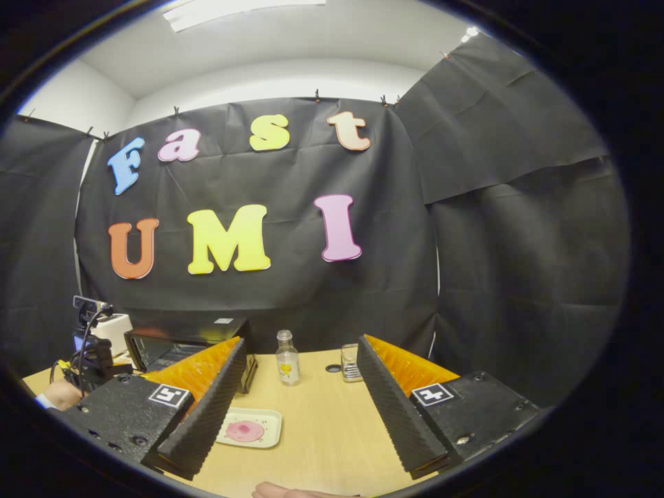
Distance of point <420, 226> from the lens? (in centimetres) 93.1 centimetres
Point <243, 409> or point <175, 108>, which one's closer? point <243, 409>
Determine whether point <324, 415> or point <457, 149> is closer to the camera. point <324, 415>
Is point <163, 279> nearer than 160 centimetres to the camera or not? Return a boolean. true
distance from point <243, 409> to point <324, 415>? (in centimetres) 19.0 centimetres
What's the depth to point <400, 125>? (in centimetres) 102.0 centimetres
